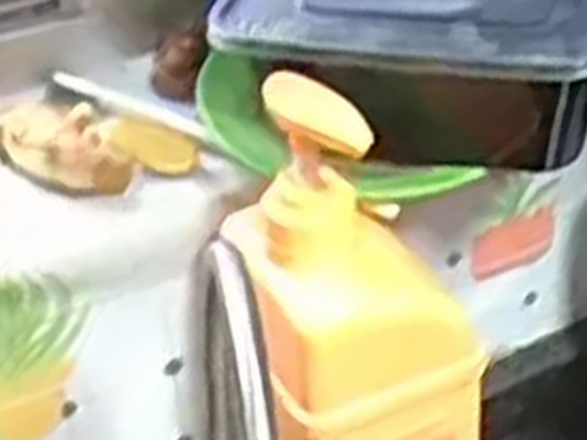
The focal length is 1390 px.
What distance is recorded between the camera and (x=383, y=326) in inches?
21.23

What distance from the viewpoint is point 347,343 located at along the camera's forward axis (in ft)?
1.75

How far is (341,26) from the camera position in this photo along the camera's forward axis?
1.808ft

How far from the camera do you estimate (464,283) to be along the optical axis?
0.69 metres

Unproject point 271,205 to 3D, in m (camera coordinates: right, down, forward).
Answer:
(-0.008, -0.006, 0.524)

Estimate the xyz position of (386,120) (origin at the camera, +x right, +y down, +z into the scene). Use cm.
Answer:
(3.8, -4.1, 57.0)

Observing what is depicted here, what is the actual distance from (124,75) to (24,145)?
0.09 m

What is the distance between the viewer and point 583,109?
54.4 centimetres

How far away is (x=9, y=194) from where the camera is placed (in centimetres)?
59.4

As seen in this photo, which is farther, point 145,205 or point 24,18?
point 24,18

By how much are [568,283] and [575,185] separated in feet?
0.20

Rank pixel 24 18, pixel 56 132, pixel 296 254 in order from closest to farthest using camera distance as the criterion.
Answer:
pixel 296 254, pixel 56 132, pixel 24 18

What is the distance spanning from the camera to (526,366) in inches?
29.09

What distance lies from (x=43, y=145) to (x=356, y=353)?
155 millimetres

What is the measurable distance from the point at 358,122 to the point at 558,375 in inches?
12.15

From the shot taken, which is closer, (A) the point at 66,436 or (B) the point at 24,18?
(A) the point at 66,436

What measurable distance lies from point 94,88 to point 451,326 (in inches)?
7.78

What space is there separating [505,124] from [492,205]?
11.7cm

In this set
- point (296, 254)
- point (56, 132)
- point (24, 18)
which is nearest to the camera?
point (296, 254)

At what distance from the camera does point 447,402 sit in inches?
22.25

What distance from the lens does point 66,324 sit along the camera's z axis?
58.3 cm

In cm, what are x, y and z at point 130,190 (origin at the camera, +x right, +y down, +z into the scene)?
(-6.8, -1.3, 59.2)

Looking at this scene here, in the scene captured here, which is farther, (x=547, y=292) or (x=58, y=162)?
(x=547, y=292)
